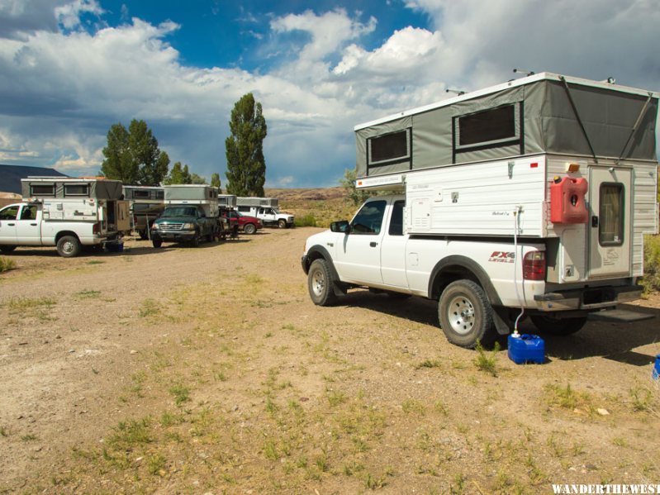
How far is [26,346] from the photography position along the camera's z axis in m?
7.10

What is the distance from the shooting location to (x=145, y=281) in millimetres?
13049

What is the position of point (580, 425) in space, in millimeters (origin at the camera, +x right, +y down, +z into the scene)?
(2111, 1498, 4573)

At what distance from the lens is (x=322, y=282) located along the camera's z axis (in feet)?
32.0

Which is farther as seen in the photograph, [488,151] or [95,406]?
[488,151]

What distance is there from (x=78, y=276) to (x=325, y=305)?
7.75m

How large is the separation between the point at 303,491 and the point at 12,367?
433 cm

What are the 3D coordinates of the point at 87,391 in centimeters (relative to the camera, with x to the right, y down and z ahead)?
(-249, 147, 556)

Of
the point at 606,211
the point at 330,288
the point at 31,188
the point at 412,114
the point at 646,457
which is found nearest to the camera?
the point at 646,457

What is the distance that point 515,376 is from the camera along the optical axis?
586cm

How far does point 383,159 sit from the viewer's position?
27.8 ft

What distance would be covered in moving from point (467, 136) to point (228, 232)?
22.2 meters

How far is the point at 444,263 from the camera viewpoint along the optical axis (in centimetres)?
706

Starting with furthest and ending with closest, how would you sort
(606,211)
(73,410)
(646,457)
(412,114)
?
(412,114) → (606,211) → (73,410) → (646,457)

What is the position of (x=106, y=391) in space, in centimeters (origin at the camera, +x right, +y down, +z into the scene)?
(-229, 148, 559)

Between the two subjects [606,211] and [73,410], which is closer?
[73,410]

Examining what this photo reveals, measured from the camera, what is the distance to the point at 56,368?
20.4ft

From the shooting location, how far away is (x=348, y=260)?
9.12 m

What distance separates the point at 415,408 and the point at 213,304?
19.8 ft

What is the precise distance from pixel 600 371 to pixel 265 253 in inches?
609

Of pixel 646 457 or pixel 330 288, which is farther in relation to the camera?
pixel 330 288

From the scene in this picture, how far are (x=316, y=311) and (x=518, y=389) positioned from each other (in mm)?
4555

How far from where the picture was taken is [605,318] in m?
6.54
